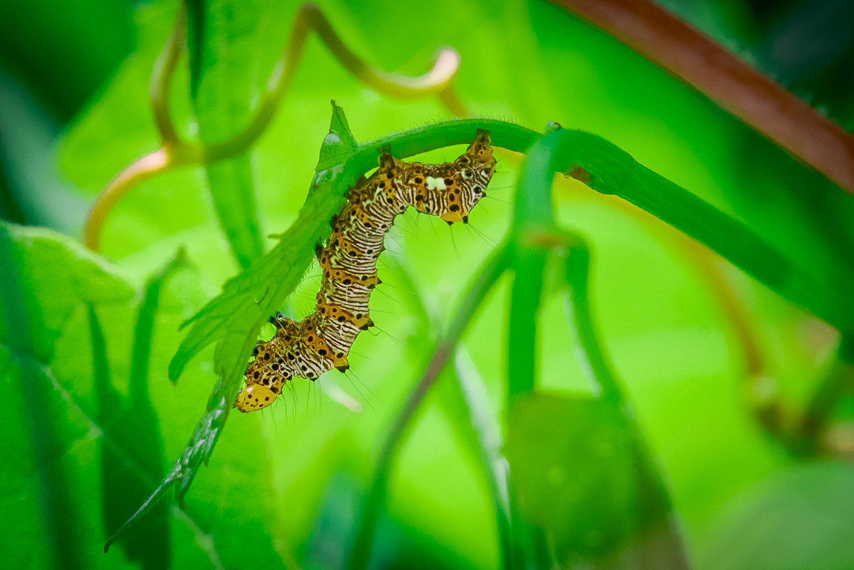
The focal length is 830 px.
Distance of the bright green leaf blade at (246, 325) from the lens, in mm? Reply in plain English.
The range from the camera to the bright green leaf blade at (246, 325) is 61 mm.
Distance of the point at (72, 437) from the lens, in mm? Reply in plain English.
The range from the camera to the point at (72, 437) is 72 mm.
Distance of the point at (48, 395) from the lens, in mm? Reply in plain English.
The range from the camera to the point at (48, 395) is 72 mm.
